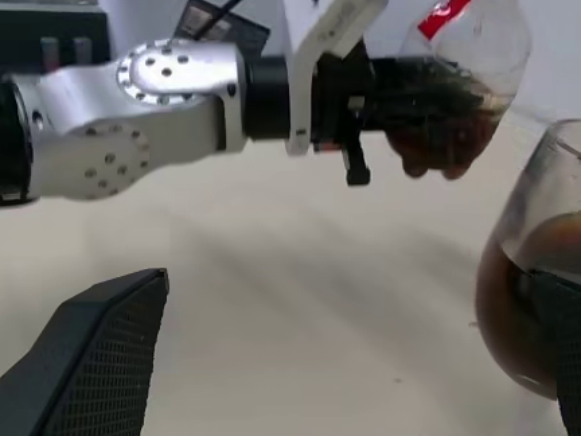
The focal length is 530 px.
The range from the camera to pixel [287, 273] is 36.8 cm.
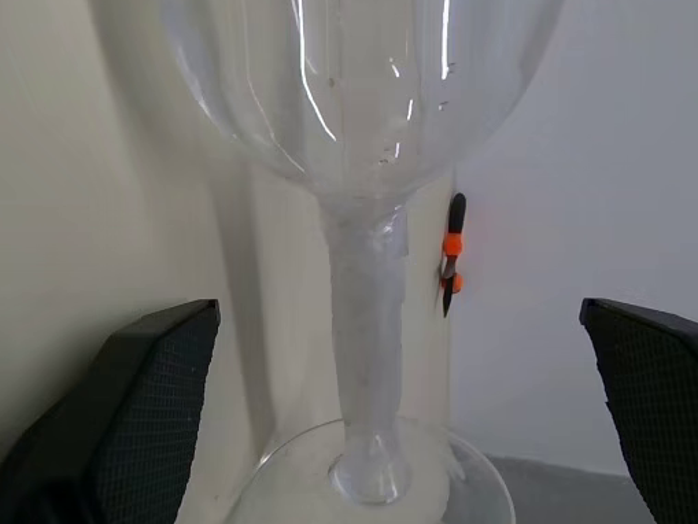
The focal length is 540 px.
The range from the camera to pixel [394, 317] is 11.5 cm.
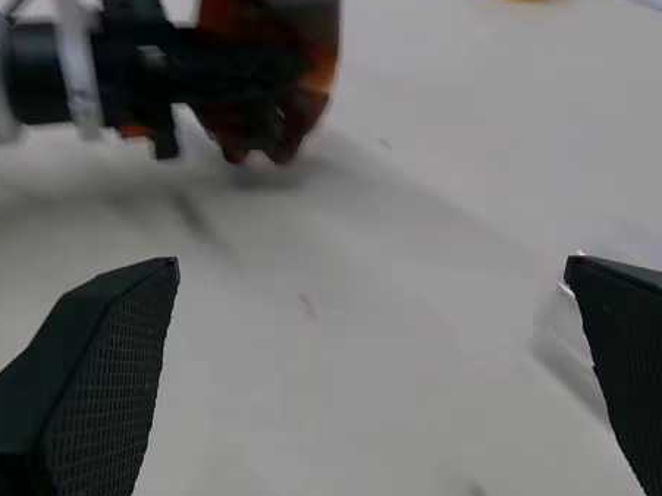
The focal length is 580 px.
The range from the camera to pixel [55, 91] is 25.0 cm.
